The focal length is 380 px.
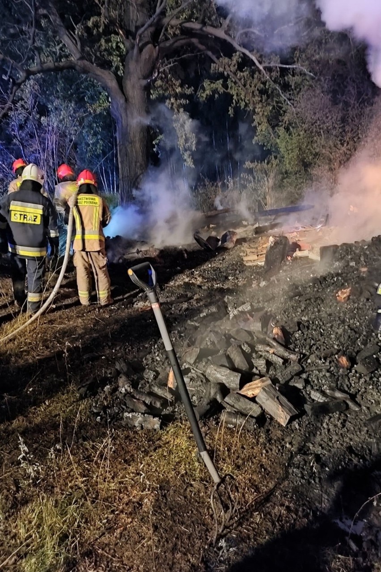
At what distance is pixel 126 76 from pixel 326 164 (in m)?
7.20

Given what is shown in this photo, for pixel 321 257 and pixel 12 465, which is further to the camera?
pixel 321 257

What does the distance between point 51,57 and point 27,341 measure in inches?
477

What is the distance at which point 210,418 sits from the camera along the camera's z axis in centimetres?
350

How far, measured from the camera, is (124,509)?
270cm

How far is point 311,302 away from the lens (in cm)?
534

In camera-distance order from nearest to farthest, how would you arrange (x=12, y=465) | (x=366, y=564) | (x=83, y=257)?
(x=366, y=564), (x=12, y=465), (x=83, y=257)

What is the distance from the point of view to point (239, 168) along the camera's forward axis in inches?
723

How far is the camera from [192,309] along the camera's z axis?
573cm

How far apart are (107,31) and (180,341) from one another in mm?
11750

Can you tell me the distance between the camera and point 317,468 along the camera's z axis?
9.93 feet

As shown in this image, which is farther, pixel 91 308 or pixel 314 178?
pixel 314 178

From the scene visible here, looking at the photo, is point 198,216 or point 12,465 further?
point 198,216

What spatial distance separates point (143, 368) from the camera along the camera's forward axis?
4312 mm

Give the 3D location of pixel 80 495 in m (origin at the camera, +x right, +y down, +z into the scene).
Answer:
(-0.79, 1.51, 2.76)

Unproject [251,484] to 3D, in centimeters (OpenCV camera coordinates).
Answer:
(45, 149, 288)

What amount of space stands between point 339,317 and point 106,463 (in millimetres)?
3429

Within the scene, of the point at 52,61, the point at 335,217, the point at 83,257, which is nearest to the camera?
the point at 83,257

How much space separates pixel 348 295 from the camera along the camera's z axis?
211 inches

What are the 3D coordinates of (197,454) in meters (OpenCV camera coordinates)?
(0.06, 1.35, 3.08)

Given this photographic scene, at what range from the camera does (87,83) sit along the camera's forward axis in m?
14.7

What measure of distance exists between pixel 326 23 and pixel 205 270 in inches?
304

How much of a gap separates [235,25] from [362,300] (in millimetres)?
10371
